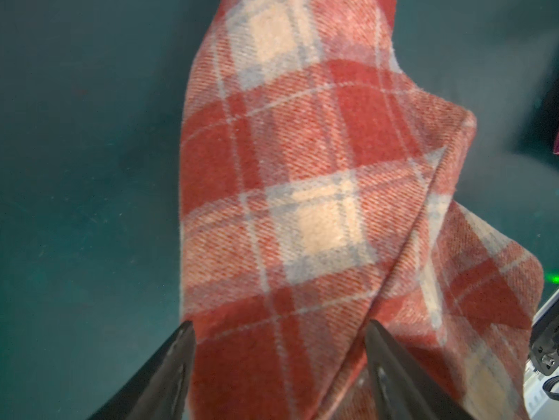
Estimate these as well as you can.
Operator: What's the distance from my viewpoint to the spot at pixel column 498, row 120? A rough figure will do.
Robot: about 0.23 meters
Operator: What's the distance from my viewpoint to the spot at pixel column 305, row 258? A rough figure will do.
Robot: about 0.09 meters
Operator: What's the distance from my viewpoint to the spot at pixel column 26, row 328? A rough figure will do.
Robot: about 0.16 meters
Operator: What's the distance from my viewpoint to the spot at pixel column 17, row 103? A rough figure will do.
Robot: about 0.14 meters
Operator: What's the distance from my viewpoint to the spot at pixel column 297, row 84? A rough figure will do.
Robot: about 0.10 meters
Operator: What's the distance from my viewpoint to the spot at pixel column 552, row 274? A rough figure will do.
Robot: about 0.29 meters
